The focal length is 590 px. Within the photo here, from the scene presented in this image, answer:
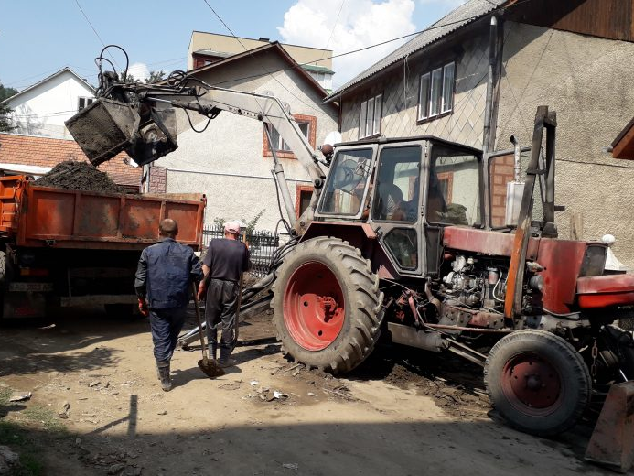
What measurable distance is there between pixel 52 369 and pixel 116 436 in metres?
2.05

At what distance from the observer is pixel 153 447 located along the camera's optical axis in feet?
13.2

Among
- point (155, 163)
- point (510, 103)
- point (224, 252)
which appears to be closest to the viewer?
point (224, 252)

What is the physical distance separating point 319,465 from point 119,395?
2.15 metres

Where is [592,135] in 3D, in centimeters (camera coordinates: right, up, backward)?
(549, 203, -1173)

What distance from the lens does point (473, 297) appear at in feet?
18.1

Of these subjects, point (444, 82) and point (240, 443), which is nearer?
point (240, 443)

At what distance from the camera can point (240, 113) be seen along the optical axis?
26.8 ft

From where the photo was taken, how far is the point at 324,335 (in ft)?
20.9

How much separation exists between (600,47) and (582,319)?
28.7 feet

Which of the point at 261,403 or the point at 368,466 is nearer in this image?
the point at 368,466

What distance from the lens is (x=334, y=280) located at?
637cm

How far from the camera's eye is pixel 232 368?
20.6ft

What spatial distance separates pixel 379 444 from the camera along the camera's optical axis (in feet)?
14.1

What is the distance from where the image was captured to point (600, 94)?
1174 centimetres

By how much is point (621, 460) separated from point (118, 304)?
22.0 ft

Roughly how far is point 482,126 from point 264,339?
637 cm

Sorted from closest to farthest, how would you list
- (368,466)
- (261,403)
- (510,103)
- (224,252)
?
(368,466), (261,403), (224,252), (510,103)

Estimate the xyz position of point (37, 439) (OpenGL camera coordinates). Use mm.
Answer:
(-1878, -1353, -3975)

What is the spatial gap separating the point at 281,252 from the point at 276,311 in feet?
3.82

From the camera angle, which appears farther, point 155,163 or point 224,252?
point 155,163

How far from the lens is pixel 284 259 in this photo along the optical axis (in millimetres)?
6879

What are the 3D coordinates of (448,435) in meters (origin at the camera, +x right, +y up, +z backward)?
(1.03, -1.54, -4.60)
